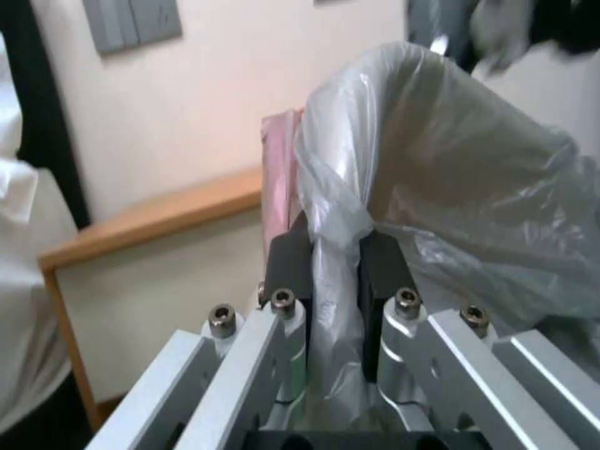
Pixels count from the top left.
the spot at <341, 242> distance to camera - 11.2 cm
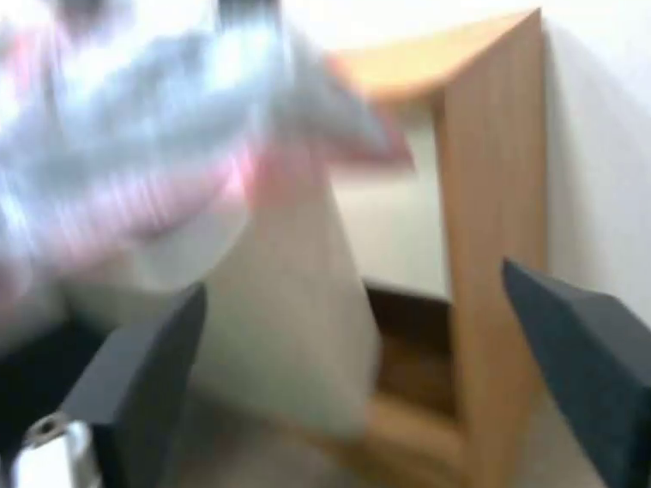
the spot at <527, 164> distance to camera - 57.4 cm
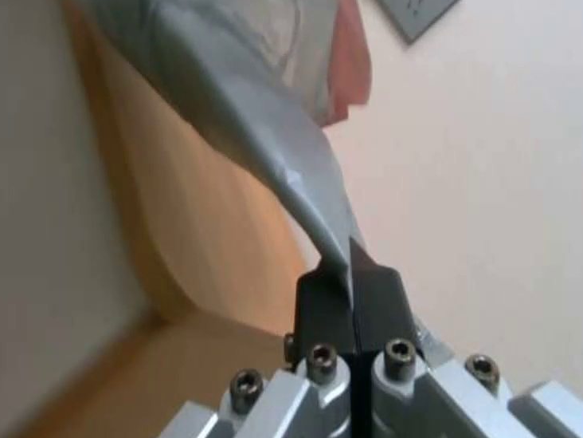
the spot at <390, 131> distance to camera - 52.6 cm
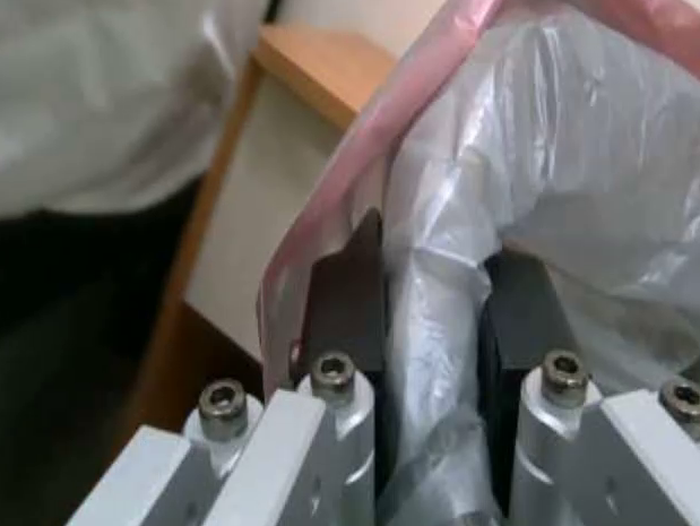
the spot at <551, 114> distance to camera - 11.8 cm
